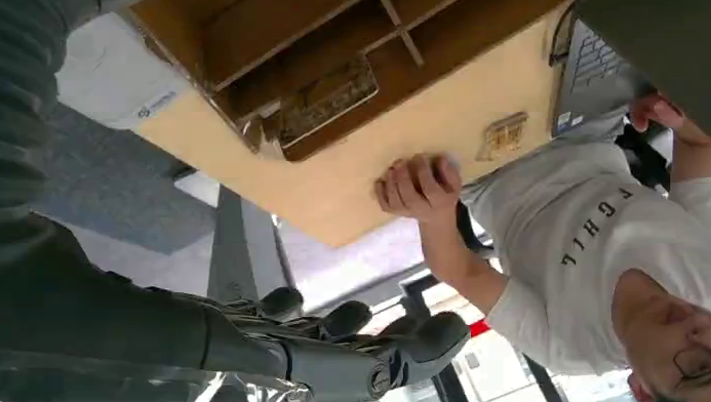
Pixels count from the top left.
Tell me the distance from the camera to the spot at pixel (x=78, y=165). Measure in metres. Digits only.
1.42

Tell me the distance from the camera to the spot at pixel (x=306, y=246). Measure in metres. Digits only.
2.57

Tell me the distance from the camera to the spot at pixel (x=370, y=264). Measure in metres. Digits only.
3.18

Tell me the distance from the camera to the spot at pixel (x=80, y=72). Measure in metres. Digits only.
0.29

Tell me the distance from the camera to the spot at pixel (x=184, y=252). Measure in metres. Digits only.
2.11

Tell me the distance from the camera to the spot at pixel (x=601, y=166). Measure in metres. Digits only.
1.00

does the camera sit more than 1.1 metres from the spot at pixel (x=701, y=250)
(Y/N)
N

